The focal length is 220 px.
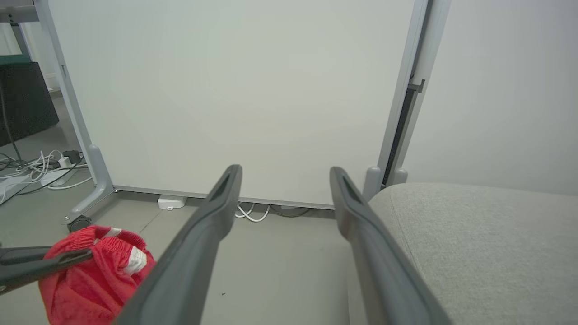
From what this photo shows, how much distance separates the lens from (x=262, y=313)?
1.726ft

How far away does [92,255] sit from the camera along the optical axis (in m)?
0.22

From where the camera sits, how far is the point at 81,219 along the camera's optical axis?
71.0 centimetres

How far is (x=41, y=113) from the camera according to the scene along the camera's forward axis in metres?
1.57

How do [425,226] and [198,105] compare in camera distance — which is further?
[198,105]

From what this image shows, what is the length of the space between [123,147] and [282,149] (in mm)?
553

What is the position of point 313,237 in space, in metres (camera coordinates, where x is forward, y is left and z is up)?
(0.745, -0.090, -0.254)

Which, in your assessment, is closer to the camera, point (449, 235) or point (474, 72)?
point (449, 235)

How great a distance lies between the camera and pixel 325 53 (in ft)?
1.83

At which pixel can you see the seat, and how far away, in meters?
(479, 243), 0.262 meters

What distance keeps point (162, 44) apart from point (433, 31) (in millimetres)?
689

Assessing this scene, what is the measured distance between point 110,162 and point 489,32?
1.19 m

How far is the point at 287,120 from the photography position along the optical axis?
2.126 ft

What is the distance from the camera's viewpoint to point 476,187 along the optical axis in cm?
40.2

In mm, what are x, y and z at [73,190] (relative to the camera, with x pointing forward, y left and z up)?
(930, 929, -126)

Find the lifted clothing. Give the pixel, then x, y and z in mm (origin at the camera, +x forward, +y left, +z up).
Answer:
(97,270), at (221, 196, -113)

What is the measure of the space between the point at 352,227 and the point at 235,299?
23.40 inches

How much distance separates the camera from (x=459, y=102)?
57.1 centimetres

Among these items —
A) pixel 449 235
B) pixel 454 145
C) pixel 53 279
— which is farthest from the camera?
pixel 454 145
